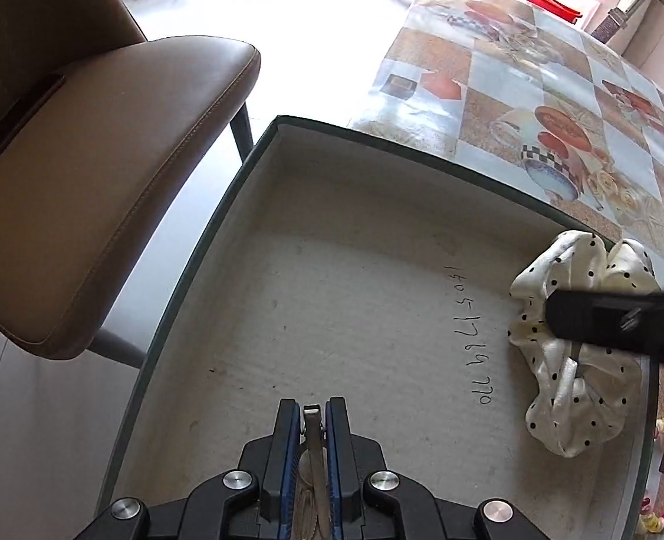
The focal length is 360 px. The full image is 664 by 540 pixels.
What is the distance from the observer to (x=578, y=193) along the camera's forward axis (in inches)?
7.90

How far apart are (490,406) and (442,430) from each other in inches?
0.98

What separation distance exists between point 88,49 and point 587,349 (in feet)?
2.349

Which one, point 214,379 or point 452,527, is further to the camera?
point 214,379

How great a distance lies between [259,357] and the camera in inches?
5.55

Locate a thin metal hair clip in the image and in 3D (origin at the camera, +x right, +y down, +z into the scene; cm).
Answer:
(311, 444), at (-0.7, 6.2, 12.0)

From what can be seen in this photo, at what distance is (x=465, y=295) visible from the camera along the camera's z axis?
15.6cm

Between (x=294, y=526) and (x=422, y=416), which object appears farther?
(x=422, y=416)

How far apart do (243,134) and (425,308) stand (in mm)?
537

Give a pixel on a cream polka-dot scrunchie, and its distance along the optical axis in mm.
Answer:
(575, 378), 126 mm

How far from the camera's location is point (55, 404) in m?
0.616

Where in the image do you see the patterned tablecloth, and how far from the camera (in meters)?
[546,108], 0.235 meters

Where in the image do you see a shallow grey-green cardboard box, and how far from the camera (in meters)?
(286, 189), 0.171 meters

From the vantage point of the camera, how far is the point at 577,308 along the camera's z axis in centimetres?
11.1

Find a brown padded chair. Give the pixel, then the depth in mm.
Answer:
(33, 166), 334 mm

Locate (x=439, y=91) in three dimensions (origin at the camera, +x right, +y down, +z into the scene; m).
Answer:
(0.074, -0.125, 0.223)

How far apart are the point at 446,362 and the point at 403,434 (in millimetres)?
35

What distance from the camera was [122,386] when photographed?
65.1 cm

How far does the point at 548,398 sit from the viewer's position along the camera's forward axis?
0.122m

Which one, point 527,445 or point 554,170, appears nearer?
point 527,445

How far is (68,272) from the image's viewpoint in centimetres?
28.4

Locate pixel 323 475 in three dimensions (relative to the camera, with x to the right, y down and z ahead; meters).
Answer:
(-0.003, 0.075, 0.118)
